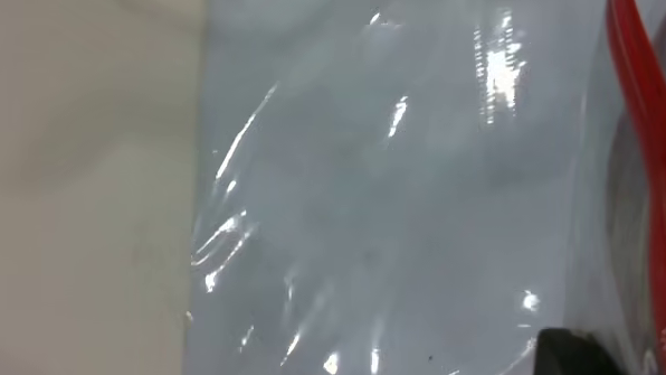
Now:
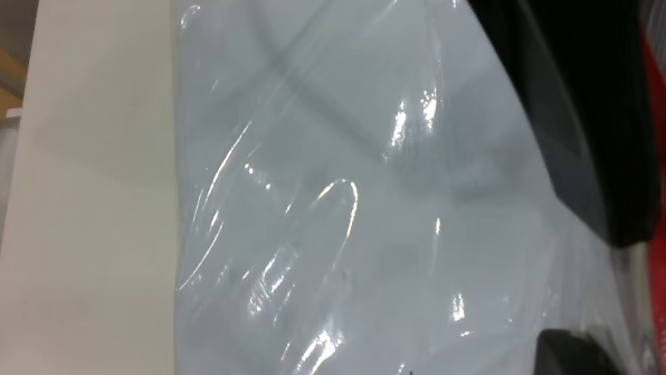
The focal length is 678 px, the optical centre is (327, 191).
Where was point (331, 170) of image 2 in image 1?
[236, 121]
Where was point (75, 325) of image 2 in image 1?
[26, 331]
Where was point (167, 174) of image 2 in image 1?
[86, 167]
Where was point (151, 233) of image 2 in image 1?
[81, 226]
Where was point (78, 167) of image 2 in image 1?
[4, 184]
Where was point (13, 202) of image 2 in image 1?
out of view
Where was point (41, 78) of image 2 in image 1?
out of view
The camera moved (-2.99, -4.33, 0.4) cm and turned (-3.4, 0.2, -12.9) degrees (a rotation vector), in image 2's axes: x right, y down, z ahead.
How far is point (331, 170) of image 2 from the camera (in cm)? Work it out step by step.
Match in image 1: (236, 121)
Lens distortion: small
With the camera's turn undone = (236, 121) rotated by (3.4, -0.2, 12.9) degrees = (255, 61)
Shift in y = 61 - 170 = -109 px
Pixels from centre = 61 - 191 = -130 px
Depth = (focal length · move down - pixels from centre · move ahead) / shift = (678 · (-4.33) - (-130) · 0.4) / (-109) = (-2935.74 - (-52)) / (-109) = -2883.74 / (-109) = 26.5 cm
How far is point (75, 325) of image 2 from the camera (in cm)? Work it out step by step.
Match in image 1: (26, 331)
Lens distortion: small
With the camera's turn undone = (26, 331) rotated by (3.4, -0.2, 12.9) degrees = (6, 220)
Shift in y = 220 - 325 = -105 px
Pixels from centre = 220 - 191 = 29 px
Depth = (focal length · move down - pixels from centre · move ahead) / shift = (678 · (-4.33) - 29 · 0.4) / (-105) = (-2935.74 - 11.6) / (-105) = -2947.34 / (-105) = 28.1 cm
